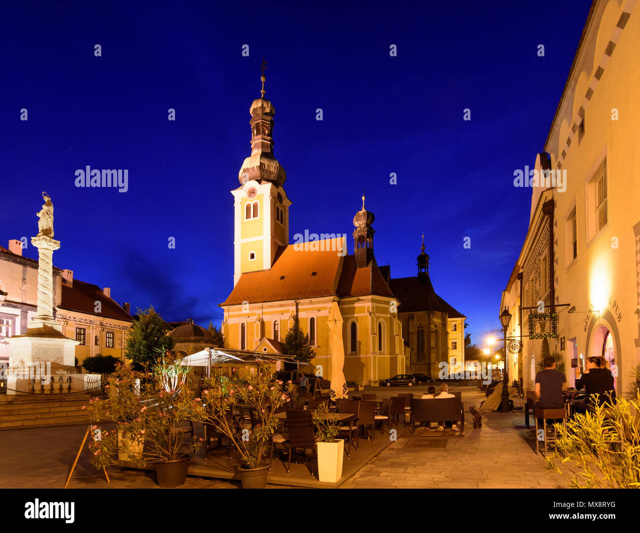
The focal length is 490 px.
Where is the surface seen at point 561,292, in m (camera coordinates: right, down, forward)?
(7.53, 0.80, 15.36)

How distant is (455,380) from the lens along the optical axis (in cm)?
5841

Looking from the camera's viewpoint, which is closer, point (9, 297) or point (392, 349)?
point (9, 297)

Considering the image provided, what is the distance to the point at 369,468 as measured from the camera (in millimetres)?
8352

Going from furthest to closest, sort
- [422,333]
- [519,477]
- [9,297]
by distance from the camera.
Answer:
[422,333]
[9,297]
[519,477]

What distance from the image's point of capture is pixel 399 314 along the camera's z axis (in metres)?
65.9

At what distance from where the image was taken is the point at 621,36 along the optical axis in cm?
900

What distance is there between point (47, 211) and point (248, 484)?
20926 mm

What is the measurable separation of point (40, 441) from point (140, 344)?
75.6 feet

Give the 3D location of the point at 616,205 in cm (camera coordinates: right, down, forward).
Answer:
(568, -116, 945)

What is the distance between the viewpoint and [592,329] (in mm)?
11398

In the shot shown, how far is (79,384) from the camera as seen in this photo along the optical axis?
21922 mm

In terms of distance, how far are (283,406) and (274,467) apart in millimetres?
5846

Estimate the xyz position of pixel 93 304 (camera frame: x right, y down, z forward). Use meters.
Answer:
(-21.91, 3.72, 47.81)

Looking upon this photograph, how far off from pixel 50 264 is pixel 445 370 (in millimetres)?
50640

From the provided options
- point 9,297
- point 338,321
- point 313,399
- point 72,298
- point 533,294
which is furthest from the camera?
point 72,298

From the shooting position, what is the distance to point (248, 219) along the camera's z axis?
185 ft

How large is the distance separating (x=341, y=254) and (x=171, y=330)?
19431 mm

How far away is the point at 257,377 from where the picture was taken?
25.3 ft

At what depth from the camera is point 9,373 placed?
68.2 feet

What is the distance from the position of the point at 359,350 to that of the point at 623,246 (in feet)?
129

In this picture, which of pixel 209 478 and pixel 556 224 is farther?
pixel 556 224

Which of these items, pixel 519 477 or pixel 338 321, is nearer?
pixel 519 477
